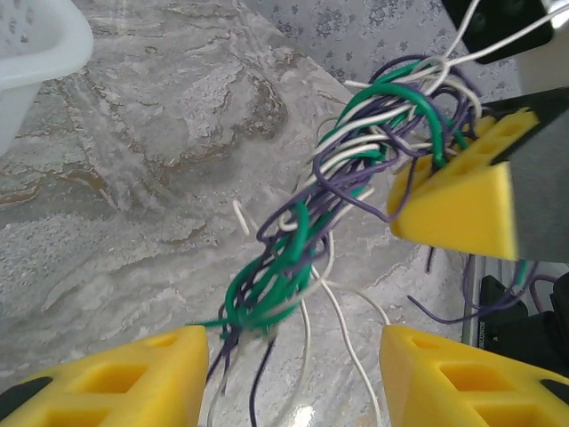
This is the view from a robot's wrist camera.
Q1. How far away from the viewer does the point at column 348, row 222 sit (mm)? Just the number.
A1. 364

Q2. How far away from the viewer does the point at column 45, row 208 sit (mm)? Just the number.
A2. 223

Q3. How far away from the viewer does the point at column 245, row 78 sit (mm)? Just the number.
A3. 411

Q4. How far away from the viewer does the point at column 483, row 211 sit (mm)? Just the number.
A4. 117

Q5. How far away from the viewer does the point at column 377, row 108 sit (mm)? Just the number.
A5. 116

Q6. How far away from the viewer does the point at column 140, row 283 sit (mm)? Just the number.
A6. 228

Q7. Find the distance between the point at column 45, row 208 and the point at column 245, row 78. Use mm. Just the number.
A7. 266

